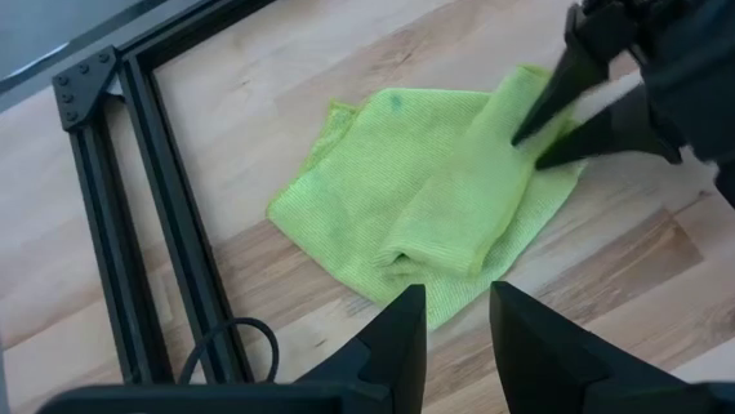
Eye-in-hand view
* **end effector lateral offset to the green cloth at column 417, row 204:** 1.0 cm to the left
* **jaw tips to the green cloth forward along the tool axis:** 15.1 cm
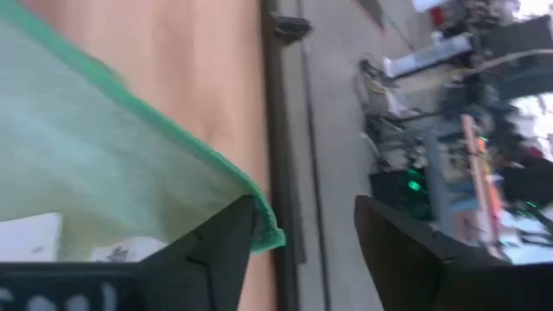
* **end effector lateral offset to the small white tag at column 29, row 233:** 14.6 cm to the left
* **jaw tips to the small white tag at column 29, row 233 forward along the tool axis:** 3.2 cm
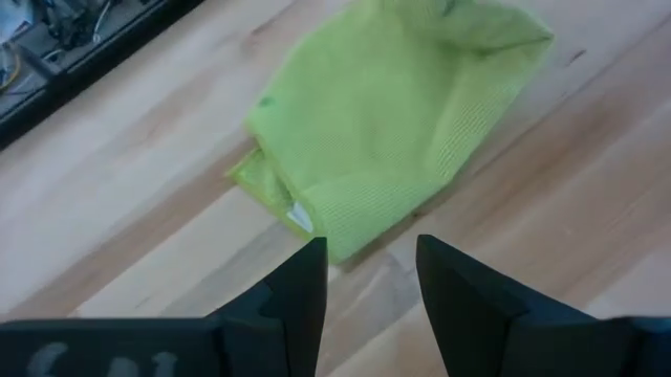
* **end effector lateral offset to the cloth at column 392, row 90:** 2.3 cm to the right
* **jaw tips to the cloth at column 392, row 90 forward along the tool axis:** 12.7 cm
